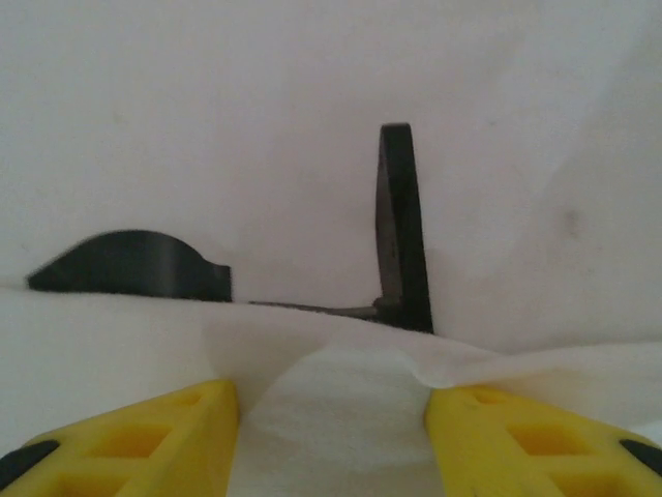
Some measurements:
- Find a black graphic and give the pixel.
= (397, 223)
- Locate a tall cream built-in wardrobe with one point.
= Tall cream built-in wardrobe not visible
